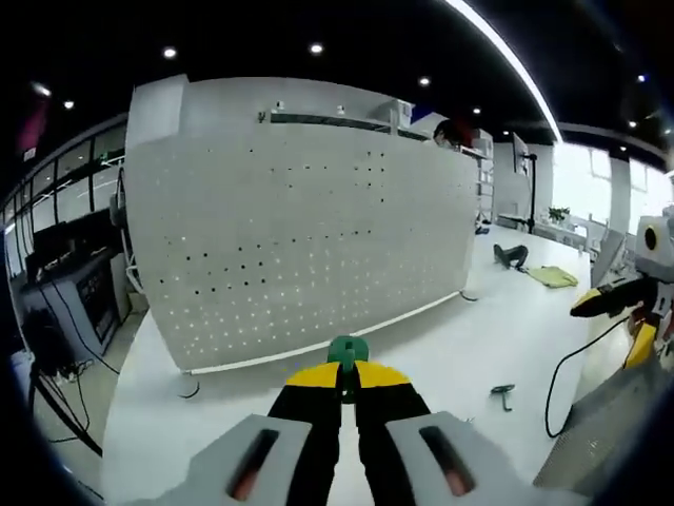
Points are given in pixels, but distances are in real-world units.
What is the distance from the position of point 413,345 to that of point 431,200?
28.8 centimetres

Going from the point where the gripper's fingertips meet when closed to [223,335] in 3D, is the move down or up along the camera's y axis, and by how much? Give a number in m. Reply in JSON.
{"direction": "down", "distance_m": 0.074}

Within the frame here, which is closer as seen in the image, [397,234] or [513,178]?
[397,234]

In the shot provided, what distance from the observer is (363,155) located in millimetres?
325

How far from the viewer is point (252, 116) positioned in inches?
84.23

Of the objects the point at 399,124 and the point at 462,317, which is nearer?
the point at 462,317

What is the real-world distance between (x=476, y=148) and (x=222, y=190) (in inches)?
208.70

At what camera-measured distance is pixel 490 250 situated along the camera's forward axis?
97.0cm

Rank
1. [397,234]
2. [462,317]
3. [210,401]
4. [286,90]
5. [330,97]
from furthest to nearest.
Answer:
[330,97] > [286,90] > [462,317] > [397,234] > [210,401]

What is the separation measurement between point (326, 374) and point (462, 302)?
1.811 feet

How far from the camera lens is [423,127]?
3.356 metres

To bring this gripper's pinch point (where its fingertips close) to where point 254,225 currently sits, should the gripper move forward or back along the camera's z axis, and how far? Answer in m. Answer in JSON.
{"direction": "forward", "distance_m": 0.158}

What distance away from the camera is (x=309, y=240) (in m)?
0.327

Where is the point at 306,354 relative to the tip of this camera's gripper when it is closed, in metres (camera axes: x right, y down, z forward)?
(-0.062, 0.125, 0.248)

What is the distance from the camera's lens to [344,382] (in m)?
0.111

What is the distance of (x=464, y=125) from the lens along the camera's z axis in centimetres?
379.0

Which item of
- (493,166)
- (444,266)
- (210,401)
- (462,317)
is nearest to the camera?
(210,401)

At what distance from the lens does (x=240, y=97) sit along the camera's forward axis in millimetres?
1984

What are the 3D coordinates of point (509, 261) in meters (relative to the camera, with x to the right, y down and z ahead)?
(0.679, 0.017, 0.723)

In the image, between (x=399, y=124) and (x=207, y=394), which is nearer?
(x=207, y=394)

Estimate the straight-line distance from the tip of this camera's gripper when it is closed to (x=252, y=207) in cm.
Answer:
22.4

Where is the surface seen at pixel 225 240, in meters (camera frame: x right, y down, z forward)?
(-0.157, -0.023, 0.270)

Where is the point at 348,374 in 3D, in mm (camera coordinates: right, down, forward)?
(3, 67, 114)

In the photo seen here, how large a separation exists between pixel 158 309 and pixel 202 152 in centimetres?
23.4

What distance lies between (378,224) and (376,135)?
0.152m

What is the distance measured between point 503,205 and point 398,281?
16.923 ft

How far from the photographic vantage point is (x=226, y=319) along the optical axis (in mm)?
299
